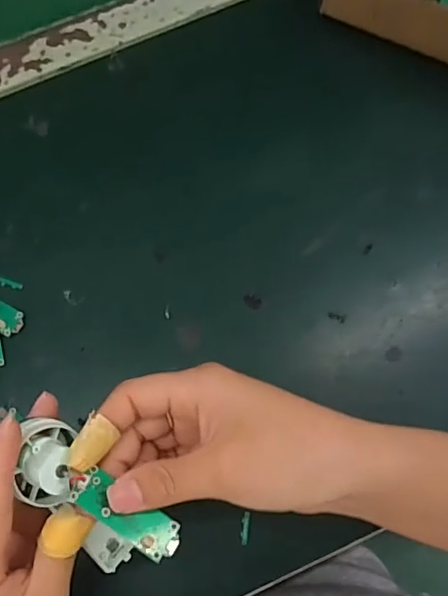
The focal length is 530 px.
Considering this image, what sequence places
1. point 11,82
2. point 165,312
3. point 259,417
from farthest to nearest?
1. point 11,82
2. point 165,312
3. point 259,417

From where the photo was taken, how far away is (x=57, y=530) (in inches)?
8.90

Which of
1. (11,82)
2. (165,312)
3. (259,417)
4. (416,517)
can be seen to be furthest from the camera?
(11,82)

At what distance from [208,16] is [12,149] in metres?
0.190

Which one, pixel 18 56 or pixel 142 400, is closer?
pixel 142 400

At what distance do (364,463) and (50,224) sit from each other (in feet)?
0.886

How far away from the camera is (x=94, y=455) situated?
220mm

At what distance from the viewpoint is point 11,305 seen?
0.352 m

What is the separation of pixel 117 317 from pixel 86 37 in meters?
0.235

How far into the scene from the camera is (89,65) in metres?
0.427

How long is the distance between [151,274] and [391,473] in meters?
0.210

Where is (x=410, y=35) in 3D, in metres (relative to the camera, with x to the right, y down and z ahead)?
(0.135, -0.192, 0.438)

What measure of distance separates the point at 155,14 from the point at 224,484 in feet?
1.274

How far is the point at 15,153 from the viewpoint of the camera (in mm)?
392

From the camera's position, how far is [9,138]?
15.63 inches

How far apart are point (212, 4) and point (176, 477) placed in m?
0.391

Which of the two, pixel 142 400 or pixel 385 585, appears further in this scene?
pixel 385 585

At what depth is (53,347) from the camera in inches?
13.77

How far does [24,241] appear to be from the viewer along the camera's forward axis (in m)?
0.372

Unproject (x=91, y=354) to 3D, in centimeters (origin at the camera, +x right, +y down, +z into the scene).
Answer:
(-9.1, 3.9, 35.1)

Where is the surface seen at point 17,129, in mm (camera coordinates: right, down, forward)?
(-156, -125, 399)

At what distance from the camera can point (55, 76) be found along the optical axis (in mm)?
422
